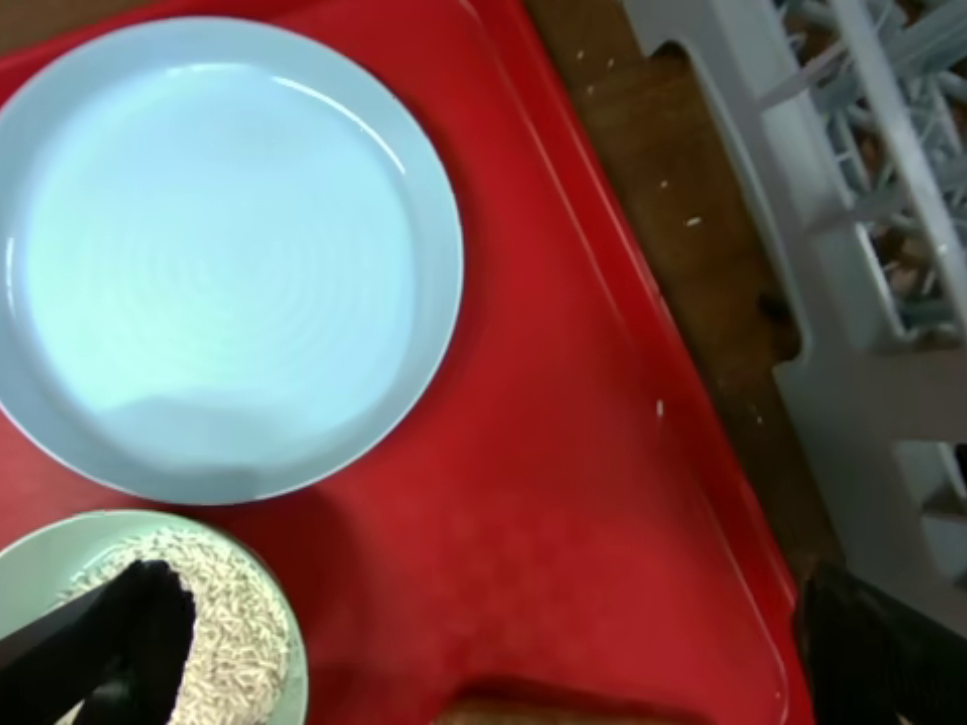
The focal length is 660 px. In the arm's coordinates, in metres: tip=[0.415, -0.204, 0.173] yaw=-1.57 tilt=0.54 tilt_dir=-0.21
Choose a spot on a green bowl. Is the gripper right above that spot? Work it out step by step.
Green bowl: pixel (5, 597)
Going straight down, the gripper lands at: (435, 476)
Offset right in the picture ~ -0.144 m
Offset up in the picture ~ -0.038 m
Picture right, in the arm's axes = (cos(yaw), sin(yaw)) = (cos(-1.57), sin(-1.57)) = (0.001, -1.000)
Picture up, in the arm's axes = (-sin(yaw), cos(yaw)) = (1.000, 0.001)
Move = offset right * picture right + offset up * picture up = -0.144 * (0.001, -1.000) + (-0.038) * (1.000, 0.001) = (-0.038, 0.144) m
Goal = tip + move = (0.415, -0.204) + (-0.038, 0.144) = (0.377, -0.060) m
Length of the move = sqrt((-0.038)**2 + 0.144**2) = 0.149 m
Lined up (within 0.02 m)? 0.149 >= 0.02, so no
